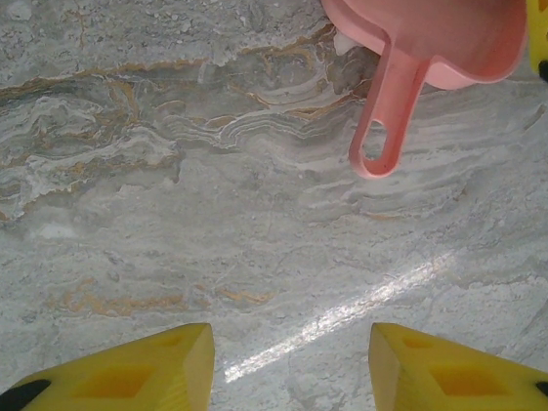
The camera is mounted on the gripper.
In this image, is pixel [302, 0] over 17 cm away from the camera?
yep

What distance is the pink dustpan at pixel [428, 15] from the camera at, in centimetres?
24.2 cm

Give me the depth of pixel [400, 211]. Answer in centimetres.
24.8 cm

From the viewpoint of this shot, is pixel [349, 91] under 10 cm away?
nope

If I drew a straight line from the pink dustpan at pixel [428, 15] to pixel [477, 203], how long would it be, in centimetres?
13.0 cm

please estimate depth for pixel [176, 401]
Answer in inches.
2.6 in

